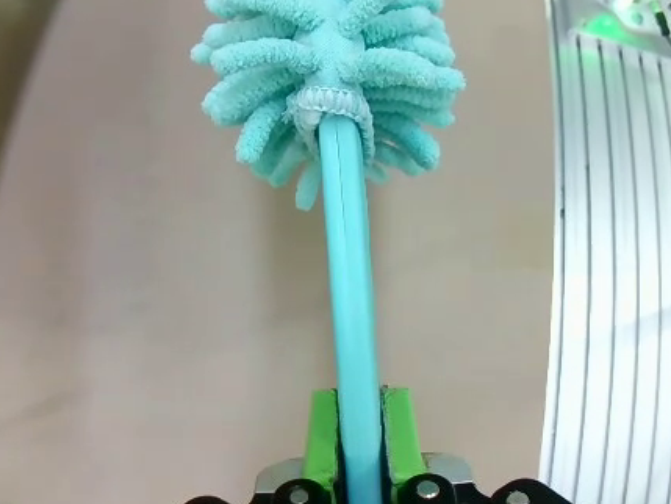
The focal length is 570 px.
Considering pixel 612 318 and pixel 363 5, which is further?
pixel 612 318

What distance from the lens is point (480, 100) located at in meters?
0.41

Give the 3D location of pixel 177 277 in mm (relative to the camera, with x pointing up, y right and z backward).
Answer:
(-17, -103, -361)

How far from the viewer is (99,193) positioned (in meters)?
0.37

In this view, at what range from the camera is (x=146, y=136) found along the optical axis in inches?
15.09

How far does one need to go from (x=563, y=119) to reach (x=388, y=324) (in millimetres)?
358

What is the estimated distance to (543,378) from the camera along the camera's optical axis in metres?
0.36

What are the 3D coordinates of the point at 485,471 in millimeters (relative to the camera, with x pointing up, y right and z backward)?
(-144, 99, -345)

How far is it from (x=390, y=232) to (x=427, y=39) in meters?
0.24

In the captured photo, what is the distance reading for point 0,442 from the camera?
12.73 inches

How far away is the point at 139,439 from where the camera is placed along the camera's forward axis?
0.33m

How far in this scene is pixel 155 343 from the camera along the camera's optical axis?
1.147 feet

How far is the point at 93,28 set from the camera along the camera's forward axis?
40.3cm

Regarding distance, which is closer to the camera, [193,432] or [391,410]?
[391,410]

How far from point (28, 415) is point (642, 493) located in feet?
1.81

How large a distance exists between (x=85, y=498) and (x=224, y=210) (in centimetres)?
21.4

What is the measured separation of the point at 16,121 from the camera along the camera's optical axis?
380 mm

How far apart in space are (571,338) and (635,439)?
0.13 meters

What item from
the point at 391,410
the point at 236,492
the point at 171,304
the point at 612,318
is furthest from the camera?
the point at 612,318

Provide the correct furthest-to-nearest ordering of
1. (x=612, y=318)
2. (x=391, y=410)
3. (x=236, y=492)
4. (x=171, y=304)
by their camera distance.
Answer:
1. (x=612, y=318)
2. (x=171, y=304)
3. (x=236, y=492)
4. (x=391, y=410)

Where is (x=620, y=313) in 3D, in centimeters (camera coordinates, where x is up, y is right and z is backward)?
(-6.2, 28.9, -52.6)

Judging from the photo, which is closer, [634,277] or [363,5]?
[363,5]

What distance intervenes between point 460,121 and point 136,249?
0.25 m
